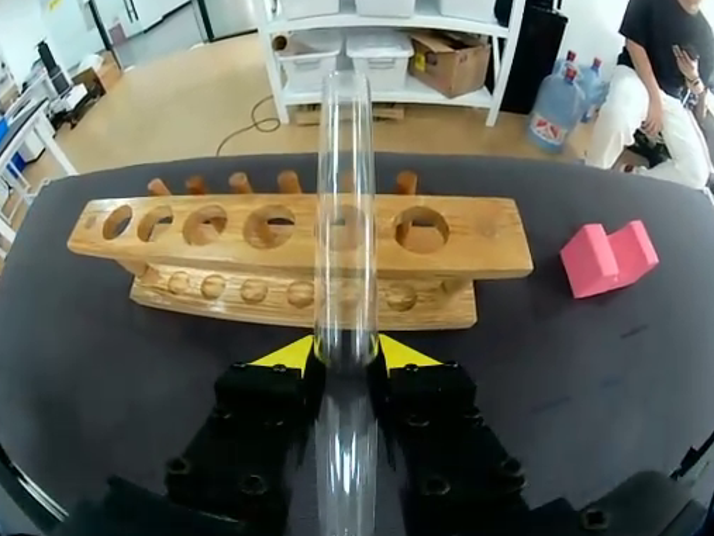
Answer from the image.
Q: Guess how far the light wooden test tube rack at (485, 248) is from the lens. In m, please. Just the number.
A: 0.106
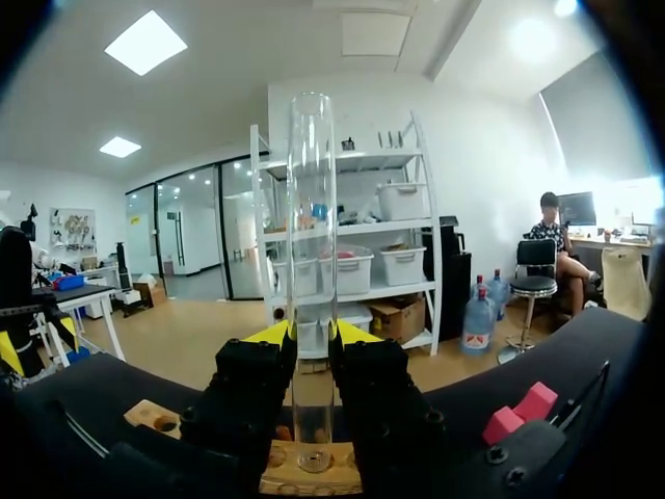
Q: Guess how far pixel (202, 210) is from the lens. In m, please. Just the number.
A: 3.452
